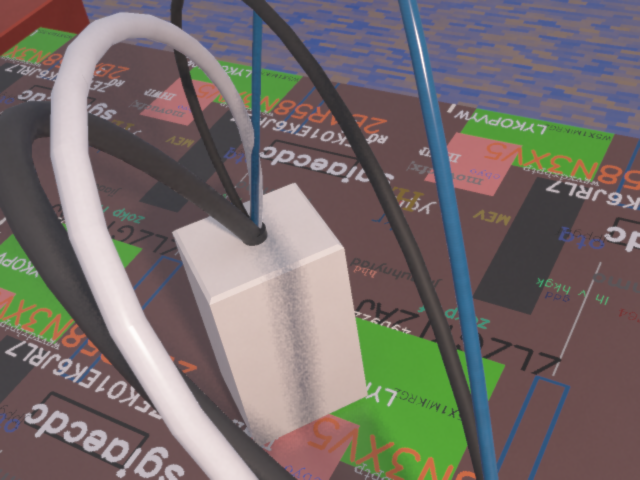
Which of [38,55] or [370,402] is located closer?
[370,402]

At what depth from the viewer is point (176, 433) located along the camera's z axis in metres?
0.134

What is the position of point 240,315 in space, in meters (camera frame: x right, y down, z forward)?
(-0.037, 0.035, 0.388)

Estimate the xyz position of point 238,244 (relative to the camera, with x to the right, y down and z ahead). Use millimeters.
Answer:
(-39, 2, 399)

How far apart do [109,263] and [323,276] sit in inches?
10.56

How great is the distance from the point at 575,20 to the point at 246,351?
7.138 feet

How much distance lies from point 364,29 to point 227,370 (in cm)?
214.3

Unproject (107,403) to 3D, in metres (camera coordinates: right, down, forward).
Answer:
(-0.125, 0.096, 0.492)

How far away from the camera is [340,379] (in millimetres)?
449

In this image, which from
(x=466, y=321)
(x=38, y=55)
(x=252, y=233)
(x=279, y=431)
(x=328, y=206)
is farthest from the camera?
(x=38, y=55)

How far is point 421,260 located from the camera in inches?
8.91

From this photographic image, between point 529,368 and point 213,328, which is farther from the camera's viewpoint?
point 529,368

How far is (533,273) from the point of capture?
0.521 metres

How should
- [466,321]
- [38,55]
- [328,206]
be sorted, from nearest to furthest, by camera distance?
1. [466,321]
2. [328,206]
3. [38,55]

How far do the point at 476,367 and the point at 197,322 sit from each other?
0.352 metres

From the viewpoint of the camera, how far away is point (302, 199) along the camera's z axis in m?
0.417

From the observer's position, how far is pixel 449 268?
1.752 ft

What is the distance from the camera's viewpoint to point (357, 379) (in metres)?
0.456

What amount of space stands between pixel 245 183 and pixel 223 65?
0.177 m

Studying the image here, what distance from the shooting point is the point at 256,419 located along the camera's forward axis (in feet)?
1.439

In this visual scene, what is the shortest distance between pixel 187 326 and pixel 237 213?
0.174m

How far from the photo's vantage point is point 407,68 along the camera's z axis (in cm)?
227.1
